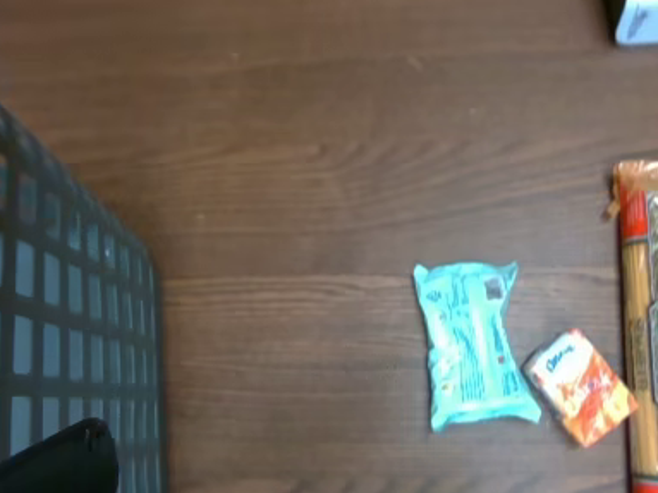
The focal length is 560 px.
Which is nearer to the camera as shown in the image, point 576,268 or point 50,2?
point 576,268

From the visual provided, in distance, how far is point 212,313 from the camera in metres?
0.483

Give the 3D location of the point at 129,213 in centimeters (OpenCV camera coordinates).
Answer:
(-17.4, -2.9, 52.2)

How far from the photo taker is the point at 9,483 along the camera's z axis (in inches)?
2.96

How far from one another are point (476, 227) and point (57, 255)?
310 millimetres

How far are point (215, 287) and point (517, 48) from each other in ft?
1.157

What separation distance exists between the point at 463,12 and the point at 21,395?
477 mm

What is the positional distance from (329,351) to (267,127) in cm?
21.3

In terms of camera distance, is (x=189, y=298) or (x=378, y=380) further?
(x=189, y=298)

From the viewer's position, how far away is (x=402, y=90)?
0.516 meters

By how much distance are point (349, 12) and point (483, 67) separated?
0.470 feet

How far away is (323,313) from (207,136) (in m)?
0.200

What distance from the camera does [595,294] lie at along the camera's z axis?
436mm

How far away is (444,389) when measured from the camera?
41.3 cm

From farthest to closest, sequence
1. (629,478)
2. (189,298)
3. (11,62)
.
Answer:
1. (11,62)
2. (189,298)
3. (629,478)

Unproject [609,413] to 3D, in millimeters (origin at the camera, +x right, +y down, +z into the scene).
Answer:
(205, 123, 384)

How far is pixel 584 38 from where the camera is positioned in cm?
50.3

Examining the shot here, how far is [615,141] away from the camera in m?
0.470

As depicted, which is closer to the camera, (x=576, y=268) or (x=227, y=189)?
(x=576, y=268)

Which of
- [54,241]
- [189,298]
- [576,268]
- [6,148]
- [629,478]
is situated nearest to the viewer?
[6,148]

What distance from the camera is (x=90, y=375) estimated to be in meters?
0.324

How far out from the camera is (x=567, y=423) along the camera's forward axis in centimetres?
39.1

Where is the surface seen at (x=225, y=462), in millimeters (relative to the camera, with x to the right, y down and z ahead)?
(-79, 170, 448)
